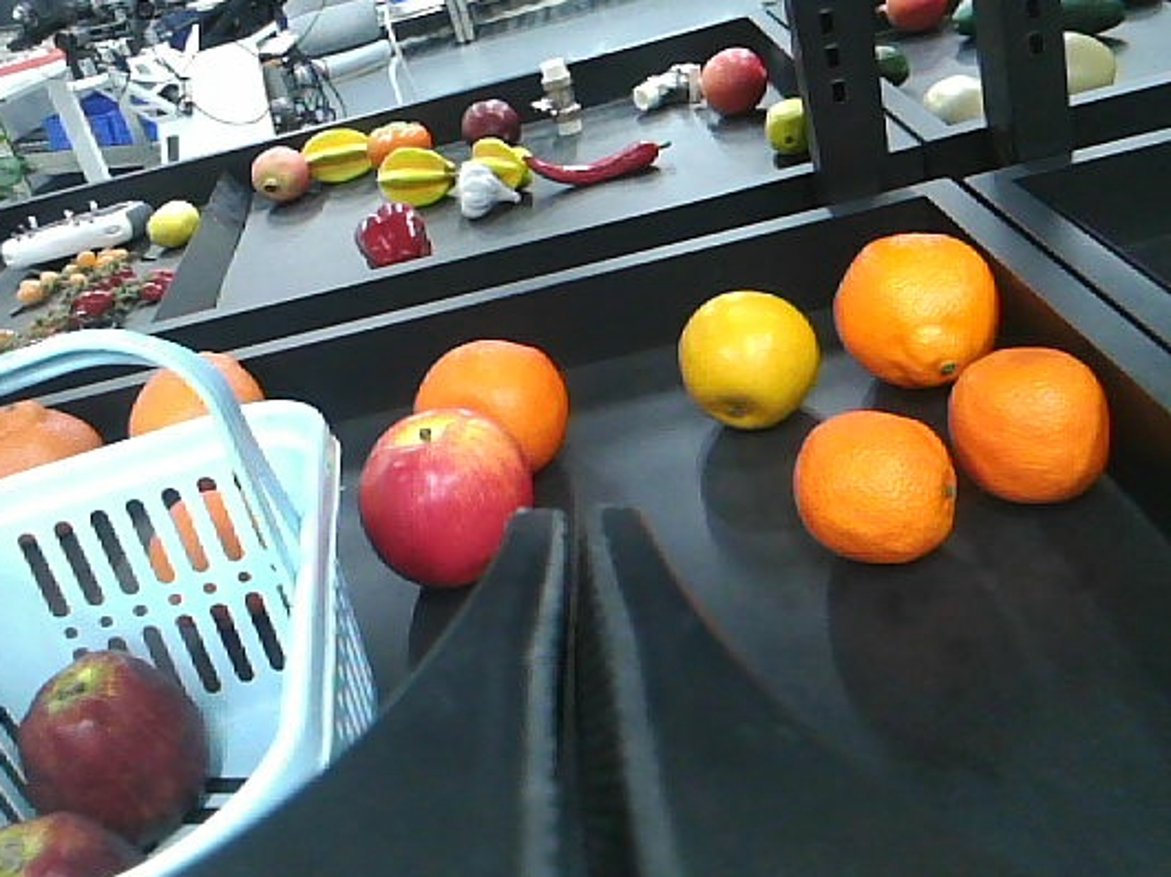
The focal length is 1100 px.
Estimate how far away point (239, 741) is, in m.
0.53
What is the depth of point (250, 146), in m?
1.60
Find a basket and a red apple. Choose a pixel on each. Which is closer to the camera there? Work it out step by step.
Basket: at (27, 573), depth ≈ 50.8 cm
Red apple: at (445, 478), depth ≈ 57.5 cm
Comparison: 50.8 < 57.5
Closer: basket
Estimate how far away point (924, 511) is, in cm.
50.6
